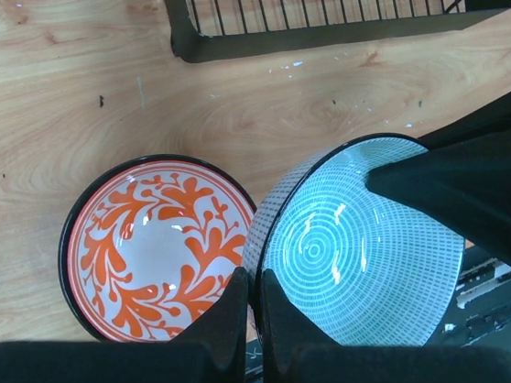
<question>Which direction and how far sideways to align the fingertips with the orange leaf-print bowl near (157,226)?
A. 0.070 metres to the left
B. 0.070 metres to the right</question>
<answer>A</answer>
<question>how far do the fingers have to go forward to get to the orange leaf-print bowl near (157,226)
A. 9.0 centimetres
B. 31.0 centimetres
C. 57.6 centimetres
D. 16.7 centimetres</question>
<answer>A</answer>
